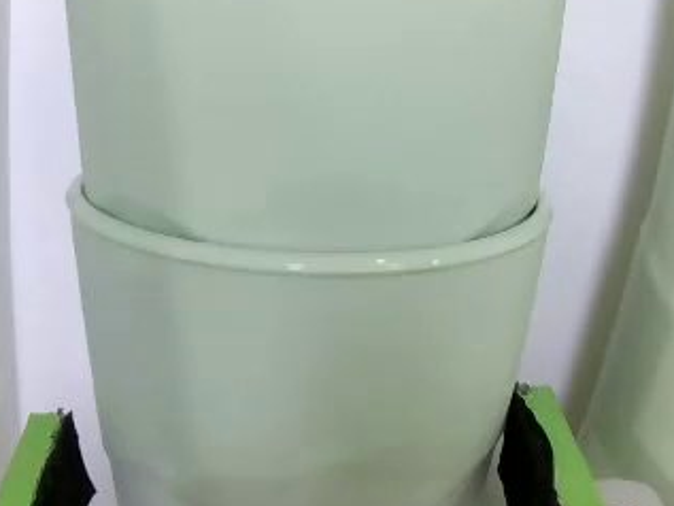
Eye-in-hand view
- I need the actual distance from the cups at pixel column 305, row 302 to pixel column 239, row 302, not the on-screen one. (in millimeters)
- 9 mm
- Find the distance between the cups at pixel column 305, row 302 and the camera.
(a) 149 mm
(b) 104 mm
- b
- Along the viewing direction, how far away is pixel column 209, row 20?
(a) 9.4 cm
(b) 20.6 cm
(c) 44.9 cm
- a
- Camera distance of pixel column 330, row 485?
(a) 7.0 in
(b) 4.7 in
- b
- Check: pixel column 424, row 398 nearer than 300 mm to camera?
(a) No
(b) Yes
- b
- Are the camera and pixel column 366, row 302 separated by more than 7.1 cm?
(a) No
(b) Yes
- b
